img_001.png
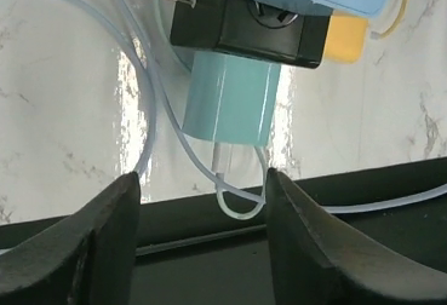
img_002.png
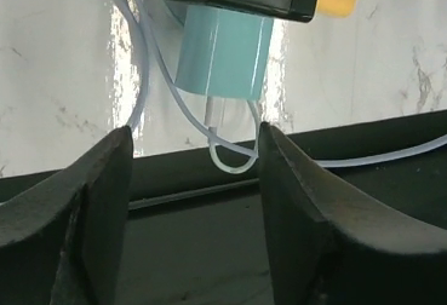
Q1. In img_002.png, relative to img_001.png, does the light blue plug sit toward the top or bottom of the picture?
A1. Top

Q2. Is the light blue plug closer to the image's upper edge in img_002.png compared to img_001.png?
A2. Yes

